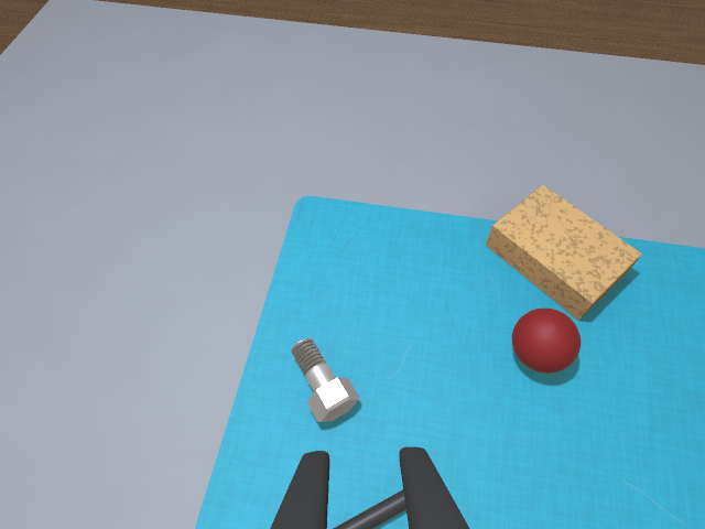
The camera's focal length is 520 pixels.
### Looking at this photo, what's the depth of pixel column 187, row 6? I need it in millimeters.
1594 mm

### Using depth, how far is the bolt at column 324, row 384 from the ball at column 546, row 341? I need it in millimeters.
132 mm

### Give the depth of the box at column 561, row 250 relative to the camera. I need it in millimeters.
345 mm

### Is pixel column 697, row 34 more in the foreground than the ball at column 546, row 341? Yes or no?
no

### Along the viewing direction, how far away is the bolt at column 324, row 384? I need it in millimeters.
305 mm

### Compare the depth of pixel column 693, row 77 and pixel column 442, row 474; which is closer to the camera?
pixel column 442, row 474

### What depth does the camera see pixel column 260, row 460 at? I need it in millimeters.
302 mm

